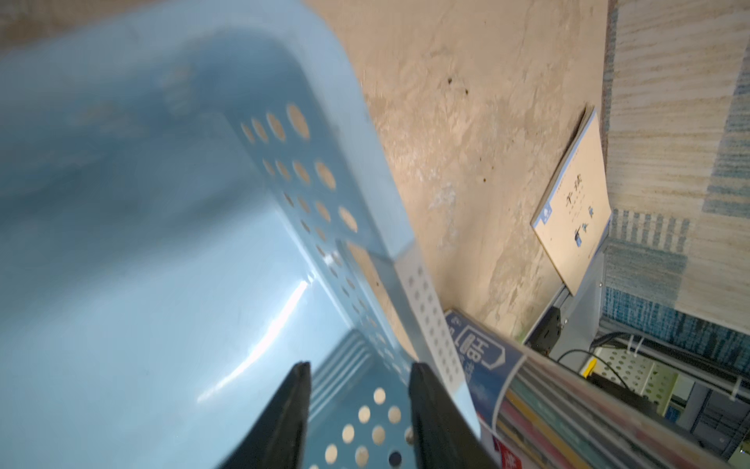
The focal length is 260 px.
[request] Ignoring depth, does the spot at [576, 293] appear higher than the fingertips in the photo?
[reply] Yes.
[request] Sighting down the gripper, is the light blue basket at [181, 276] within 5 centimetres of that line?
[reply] No.
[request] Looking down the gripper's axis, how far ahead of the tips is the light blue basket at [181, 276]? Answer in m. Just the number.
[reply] 0.032
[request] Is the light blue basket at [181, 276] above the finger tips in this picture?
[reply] Yes.
